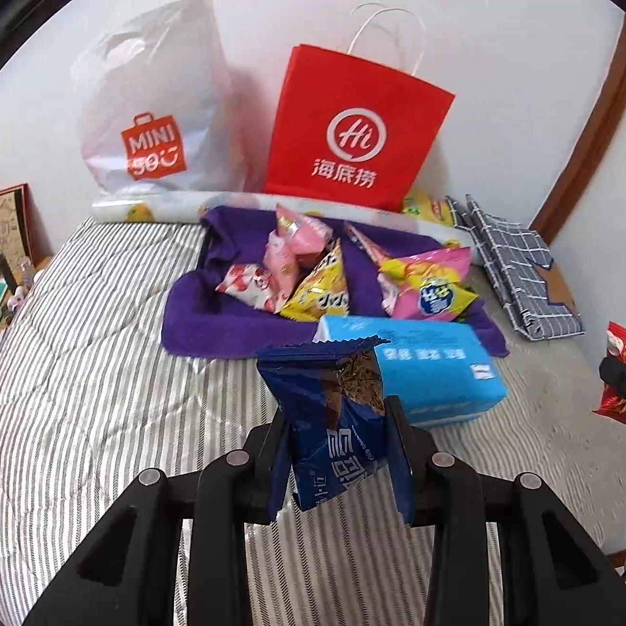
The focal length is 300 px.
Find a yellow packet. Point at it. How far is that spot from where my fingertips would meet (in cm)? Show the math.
Where the fingertips would meet: pixel (340, 405), depth ≈ 13.1 cm
Yellow packet: pixel (322, 292), depth ≈ 26.6 cm
Forward = object depth − fingertip depth = 26.6 − 13.1 = 13.5 cm
Right of the fingertips ≈ -1.6 cm
Down from the fingertips ≈ -6.7 cm
Distance = √(forward² + right² + down²) = √(13.5² + (-1.6)² + (-6.7)²) = 15.2 cm
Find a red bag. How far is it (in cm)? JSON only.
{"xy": [357, 124], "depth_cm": 34.5}
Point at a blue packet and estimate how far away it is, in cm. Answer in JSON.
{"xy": [325, 385], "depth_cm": 9.5}
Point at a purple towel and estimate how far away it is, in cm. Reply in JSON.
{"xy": [204, 322], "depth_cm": 21.5}
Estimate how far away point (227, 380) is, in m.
0.227
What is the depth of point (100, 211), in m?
0.290
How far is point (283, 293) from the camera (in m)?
0.284
